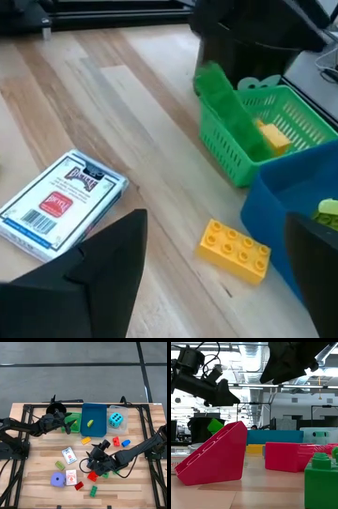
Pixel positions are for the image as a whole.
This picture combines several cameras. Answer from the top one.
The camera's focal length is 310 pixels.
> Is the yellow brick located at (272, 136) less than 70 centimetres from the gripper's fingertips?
Yep.
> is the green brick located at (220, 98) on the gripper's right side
Yep.
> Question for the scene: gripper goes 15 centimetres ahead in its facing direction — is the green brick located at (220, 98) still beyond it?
Yep.
